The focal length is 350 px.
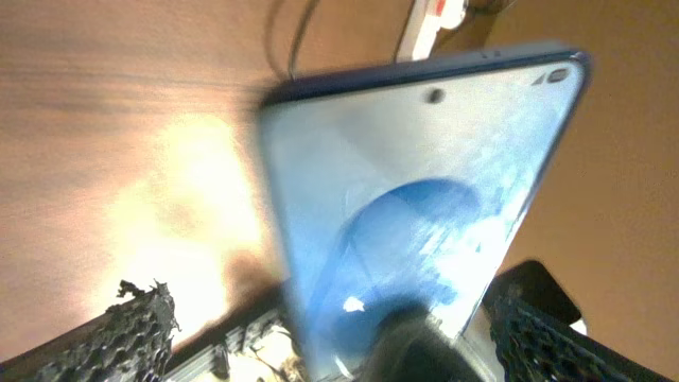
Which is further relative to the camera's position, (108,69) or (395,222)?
(108,69)

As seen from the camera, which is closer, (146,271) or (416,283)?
(416,283)

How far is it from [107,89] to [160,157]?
0.069 metres

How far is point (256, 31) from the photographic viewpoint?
0.981 ft

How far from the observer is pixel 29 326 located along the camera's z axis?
264 mm

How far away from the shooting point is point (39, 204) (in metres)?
0.230

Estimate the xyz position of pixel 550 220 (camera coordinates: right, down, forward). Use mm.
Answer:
(471, 64, 767)

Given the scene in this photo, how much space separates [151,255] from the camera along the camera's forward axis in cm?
32.5

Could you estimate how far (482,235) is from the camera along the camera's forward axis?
115 mm

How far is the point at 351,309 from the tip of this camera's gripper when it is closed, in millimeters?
27

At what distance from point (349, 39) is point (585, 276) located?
28.49 inches

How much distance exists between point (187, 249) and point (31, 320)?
130 mm

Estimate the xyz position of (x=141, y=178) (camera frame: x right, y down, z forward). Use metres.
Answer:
(-0.162, -0.010, 0.280)

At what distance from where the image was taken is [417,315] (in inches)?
5.20

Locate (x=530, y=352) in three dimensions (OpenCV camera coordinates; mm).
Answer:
(44, 37, 79)

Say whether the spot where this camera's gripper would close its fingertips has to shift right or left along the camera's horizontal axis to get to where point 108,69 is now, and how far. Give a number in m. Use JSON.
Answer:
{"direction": "left", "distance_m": 0.151}

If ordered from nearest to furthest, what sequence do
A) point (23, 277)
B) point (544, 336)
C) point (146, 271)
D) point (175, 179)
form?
point (544, 336)
point (23, 277)
point (175, 179)
point (146, 271)

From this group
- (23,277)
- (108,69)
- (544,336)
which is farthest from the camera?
(23,277)

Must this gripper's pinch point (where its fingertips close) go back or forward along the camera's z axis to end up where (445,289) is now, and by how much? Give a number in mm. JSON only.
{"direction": "forward", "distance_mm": 32}

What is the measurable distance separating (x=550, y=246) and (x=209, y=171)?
0.763 m

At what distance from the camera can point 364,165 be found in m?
0.088

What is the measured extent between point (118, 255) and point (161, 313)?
0.820 feet

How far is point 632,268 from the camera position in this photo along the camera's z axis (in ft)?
2.259

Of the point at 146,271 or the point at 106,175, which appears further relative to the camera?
the point at 146,271

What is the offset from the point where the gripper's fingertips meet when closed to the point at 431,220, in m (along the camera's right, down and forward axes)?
(0.029, -0.025, 0.012)

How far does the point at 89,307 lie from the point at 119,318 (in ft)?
0.947

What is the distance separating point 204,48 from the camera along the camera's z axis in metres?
0.269
